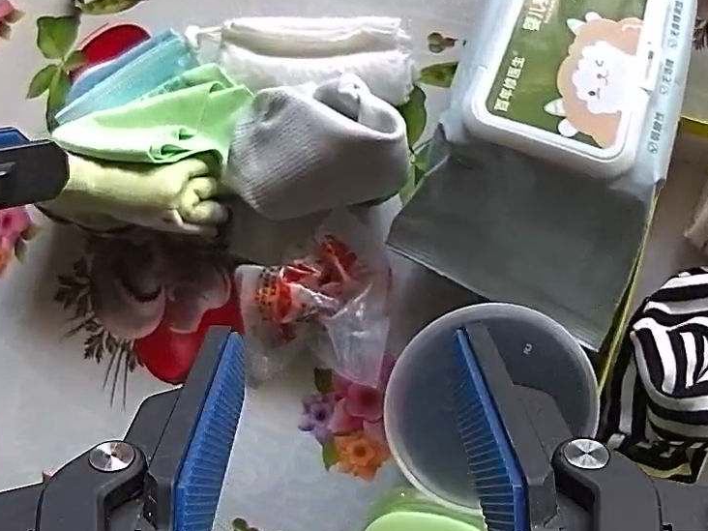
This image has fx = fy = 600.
### Seen through the front of a slide of this image, which side holds the light green cloth seen at 190,117, left or right?
left

### Suppose the light green cloth seen at 190,117 and a cup placed at the exact middle of the image trade positions. Which way does the cup travel, left or right?
left

